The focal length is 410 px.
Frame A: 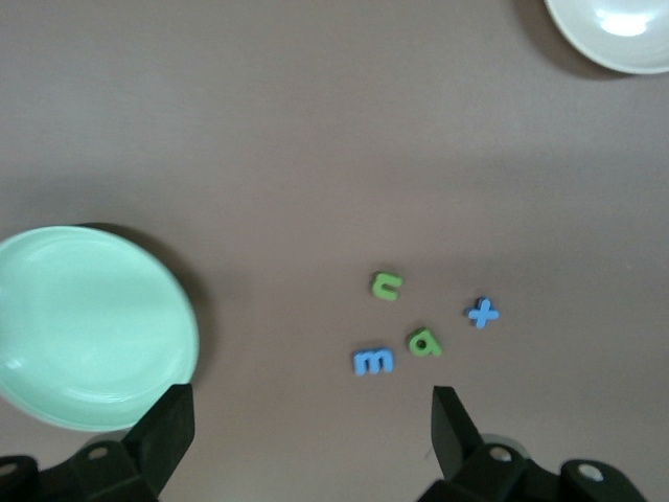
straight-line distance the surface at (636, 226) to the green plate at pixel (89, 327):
20.6 in
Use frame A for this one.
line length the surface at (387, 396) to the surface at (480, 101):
11.6 in
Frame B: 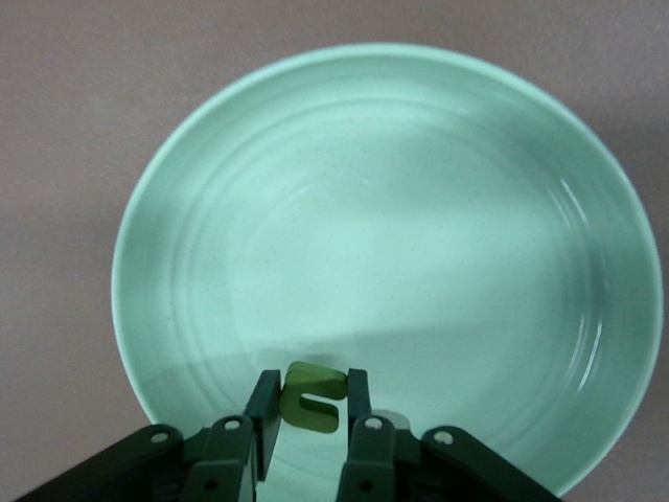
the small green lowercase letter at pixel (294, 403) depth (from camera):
5.9 in
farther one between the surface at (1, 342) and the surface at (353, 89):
the surface at (1, 342)
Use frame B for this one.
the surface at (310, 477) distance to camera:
7.5 in
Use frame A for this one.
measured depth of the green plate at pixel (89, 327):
14.8 in
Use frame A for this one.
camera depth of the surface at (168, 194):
13.8 in
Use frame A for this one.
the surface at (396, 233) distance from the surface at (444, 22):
7.0 in
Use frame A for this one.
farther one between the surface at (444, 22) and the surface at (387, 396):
the surface at (387, 396)
